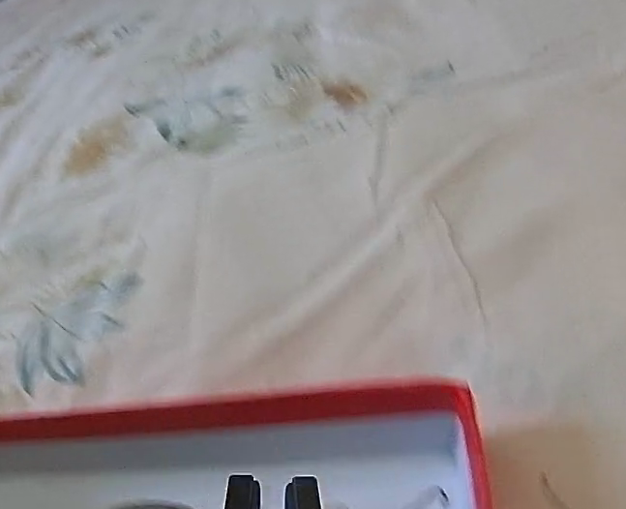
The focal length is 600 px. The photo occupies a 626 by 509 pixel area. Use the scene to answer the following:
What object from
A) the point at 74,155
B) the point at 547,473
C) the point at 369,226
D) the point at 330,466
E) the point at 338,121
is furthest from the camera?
the point at 74,155

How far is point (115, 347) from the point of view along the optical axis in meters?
0.26

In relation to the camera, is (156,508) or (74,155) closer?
(156,508)

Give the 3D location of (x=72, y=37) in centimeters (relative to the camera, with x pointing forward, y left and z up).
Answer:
(83.7, 36.5, 35.1)

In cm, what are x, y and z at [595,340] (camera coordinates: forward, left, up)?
(19.5, -10.2, -2.8)

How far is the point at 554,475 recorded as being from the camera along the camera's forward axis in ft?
0.54

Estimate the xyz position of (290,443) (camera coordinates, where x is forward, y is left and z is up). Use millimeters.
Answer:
(189, 7, -62)

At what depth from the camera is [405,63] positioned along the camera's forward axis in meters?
0.43

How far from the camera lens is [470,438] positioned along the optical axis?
0.16 meters

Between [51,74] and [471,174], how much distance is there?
630mm

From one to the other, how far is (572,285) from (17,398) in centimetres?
24.9

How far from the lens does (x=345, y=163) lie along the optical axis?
1.068ft

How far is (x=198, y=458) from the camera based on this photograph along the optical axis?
196 mm

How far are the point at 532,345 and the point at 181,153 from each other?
0.28 m

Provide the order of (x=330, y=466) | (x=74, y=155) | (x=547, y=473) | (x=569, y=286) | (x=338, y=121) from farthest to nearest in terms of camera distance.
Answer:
(x=74, y=155) > (x=338, y=121) > (x=569, y=286) > (x=330, y=466) > (x=547, y=473)

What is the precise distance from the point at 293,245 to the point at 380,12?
38.0cm

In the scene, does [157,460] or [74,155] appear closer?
[157,460]

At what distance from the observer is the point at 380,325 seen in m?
0.23

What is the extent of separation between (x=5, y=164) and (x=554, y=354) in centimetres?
49.7

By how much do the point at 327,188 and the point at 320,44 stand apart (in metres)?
0.26

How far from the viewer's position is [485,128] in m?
0.32

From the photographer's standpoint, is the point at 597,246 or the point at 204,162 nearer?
the point at 597,246

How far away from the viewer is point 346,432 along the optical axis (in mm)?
185
